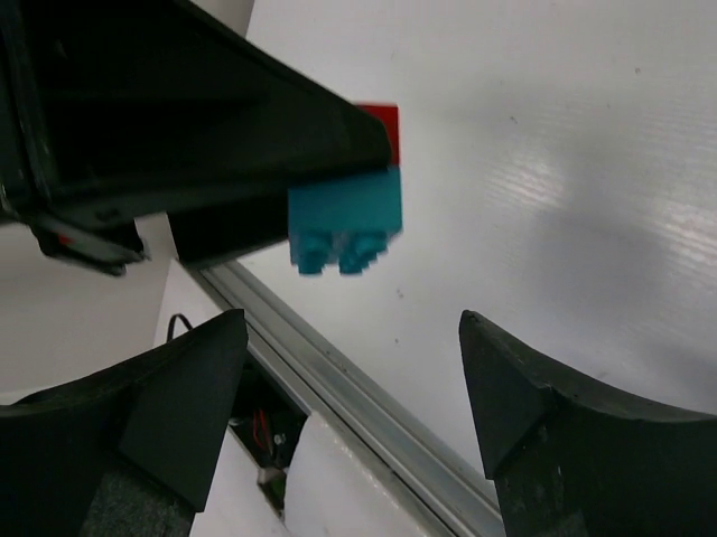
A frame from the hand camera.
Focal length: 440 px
Is there a cyan lego in view? -> yes
What's the distance to the metal rail @ <337, 370> from the camera position? Tell me briefly. -> About 0.434 m.
